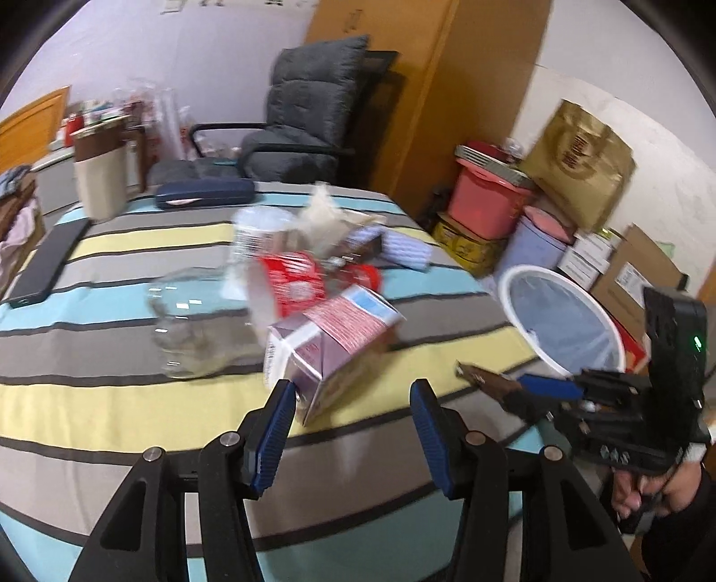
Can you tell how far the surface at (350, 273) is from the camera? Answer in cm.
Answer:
About 20.3 centimetres
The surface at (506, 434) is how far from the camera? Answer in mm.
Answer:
About 169 millimetres
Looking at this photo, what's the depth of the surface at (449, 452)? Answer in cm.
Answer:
About 7.3 centimetres
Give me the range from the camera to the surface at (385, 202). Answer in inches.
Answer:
About 18.4 inches
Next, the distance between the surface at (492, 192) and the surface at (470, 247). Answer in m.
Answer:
About 0.193 metres
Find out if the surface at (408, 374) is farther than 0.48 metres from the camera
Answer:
No
